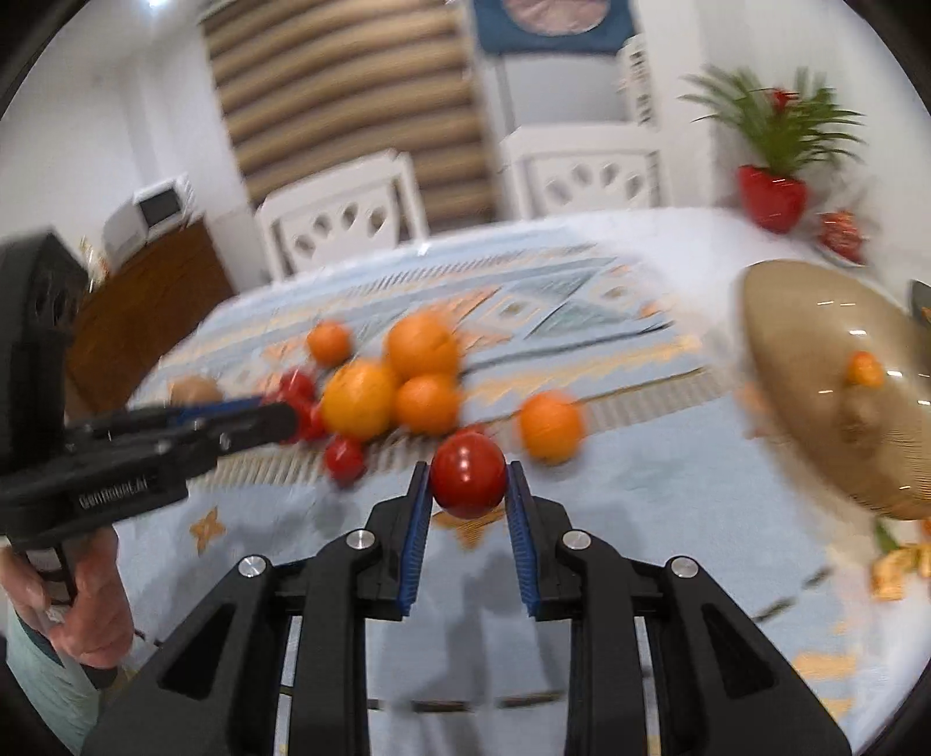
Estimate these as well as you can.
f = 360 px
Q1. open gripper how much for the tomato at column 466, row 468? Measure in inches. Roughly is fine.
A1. About 1 in

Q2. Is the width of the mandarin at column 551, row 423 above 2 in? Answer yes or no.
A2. No

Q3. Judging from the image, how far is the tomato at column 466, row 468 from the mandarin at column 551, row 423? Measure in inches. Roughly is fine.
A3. About 3 in

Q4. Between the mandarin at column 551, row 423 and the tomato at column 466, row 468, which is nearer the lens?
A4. The tomato

